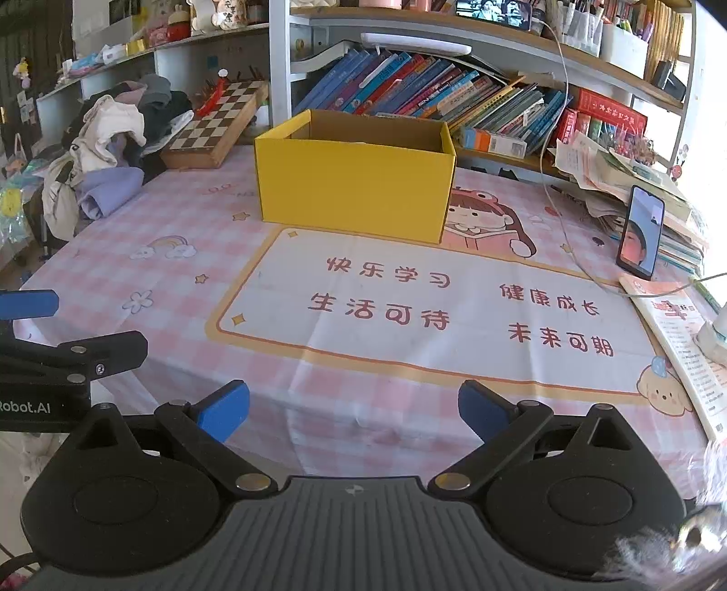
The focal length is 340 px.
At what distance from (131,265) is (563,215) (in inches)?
27.38

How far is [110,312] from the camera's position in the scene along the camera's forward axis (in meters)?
0.302

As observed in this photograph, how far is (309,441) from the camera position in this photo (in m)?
0.253

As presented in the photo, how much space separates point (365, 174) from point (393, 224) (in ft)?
0.236

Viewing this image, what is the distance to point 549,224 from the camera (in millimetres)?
484

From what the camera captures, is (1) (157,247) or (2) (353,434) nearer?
(2) (353,434)

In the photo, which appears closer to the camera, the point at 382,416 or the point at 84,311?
the point at 382,416

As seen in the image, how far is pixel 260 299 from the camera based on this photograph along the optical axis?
0.324 metres

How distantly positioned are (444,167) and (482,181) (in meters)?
0.309

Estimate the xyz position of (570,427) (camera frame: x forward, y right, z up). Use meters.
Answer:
(0.072, 0.058, -0.033)

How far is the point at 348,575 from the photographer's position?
36mm

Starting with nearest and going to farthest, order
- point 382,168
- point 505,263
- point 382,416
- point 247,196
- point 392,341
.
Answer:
1. point 382,416
2. point 392,341
3. point 382,168
4. point 505,263
5. point 247,196

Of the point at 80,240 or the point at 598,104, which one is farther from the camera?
the point at 598,104

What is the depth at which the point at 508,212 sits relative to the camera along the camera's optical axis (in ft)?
1.649

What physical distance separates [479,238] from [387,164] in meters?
0.167

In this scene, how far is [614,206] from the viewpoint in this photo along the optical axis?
1.461 ft

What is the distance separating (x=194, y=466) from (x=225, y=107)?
773 mm

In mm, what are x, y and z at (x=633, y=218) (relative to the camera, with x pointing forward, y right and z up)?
(402, 460, 140)

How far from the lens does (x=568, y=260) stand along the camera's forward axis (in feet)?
1.331

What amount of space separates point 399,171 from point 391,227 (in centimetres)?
7.3

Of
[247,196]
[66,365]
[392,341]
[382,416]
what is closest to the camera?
[66,365]

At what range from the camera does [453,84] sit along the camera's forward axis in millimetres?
601

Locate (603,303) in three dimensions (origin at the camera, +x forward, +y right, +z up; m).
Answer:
(0.342, 0.316, 0.001)
